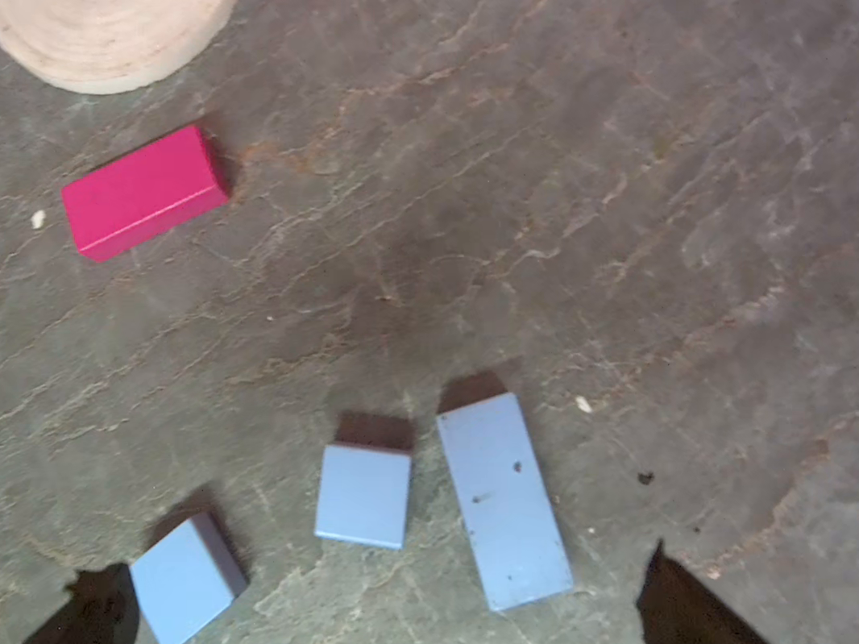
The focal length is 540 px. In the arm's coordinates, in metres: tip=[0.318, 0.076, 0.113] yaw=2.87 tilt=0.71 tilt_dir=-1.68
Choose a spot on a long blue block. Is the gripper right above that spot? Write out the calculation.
Long blue block: pixel (504, 500)
Spot straight below the gripper: (424, 514)
Gap right in the image ≈ 0.026 m
Gap up in the image ≈ 0.006 m
Image right, in the arm's axes = (cos(yaw), sin(yaw)) = (cos(2.87), sin(2.87)) = (-0.963, 0.268)
Image up, in the arm's axes = (-sin(yaw), cos(yaw)) = (-0.268, -0.963)
Move = gap right × image right + gap up × image up = 0.026 × (-0.963, 0.268) + 0.006 × (-0.268, -0.963) = (-0.027, 0.001) m
Goal = tip + move = (0.318, 0.076) + (-0.027, 0.001) = (0.291, 0.077) m
Length of the move = √((-0.027)² + 0.001²) = 0.027 m
Lined up (within 0.02 m)? 0.027 ≥ 0.02, so no
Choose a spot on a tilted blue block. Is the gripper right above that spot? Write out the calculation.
Tilted blue block: pixel (189, 583)
Spot straight below the gripper: (424, 514)
Gap right in the image ≈ -0.079 m
Gap up in the image ≈ -0.021 m
Image right, in the arm's axes = (cos(yaw), sin(yaw)) = (cos(2.87), sin(2.87)) = (-0.963, 0.268)
Image up, in the arm's axes = (-sin(yaw), cos(yaw)) = (-0.268, -0.963)
Move = gap right × image right + gap up × image up = -0.079 × (-0.963, 0.268) + (-0.021) × (-0.268, -0.963) = (0.082, -0.001) m
Goal = tip + move = (0.318, 0.076) + (0.082, -0.001) = (0.400, 0.075) m
Length of the move = √(0.082² + (-0.001)²) = 0.082 m
Lined up (within 0.02 m)? 0.082 ≥ 0.02, so no
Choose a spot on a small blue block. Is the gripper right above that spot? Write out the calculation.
Small blue block: pixel (360, 496)
Spot straight below the gripper: (424, 514)
Gap right in the image ≈ -0.022 m
Gap up in the image ≈ 0.006 m
Image right, in the arm's axes = (cos(yaw), sin(yaw)) = (cos(2.87), sin(2.87)) = (-0.963, 0.268)
Image up, in the arm's axes = (-sin(yaw), cos(yaw)) = (-0.268, -0.963)
Move = gap right × image right + gap up × image up = -0.022 × (-0.963, 0.268) + 0.006 × (-0.268, -0.963) = (0.020, -0.012) m
Goal = tip + move = (0.318, 0.076) + (0.020, -0.012) = (0.338, 0.064) m
Length of the move = √(0.020² + (-0.012)²) = 0.023 m
Lined up (within 0.02 m)? 0.023 ≥ 0.02, so no
